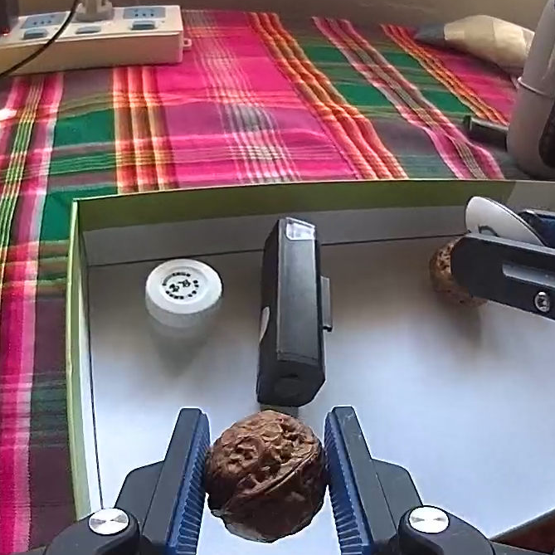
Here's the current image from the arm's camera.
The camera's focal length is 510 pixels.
I'm curious how wide the white bottle cap at pixel (183, 292) is. Give it in mm.
roughly 26 mm
What's the distance between the walnut at pixel (266, 479) and the white bottle cap at pixel (183, 292), in mm?
roughly 88 mm
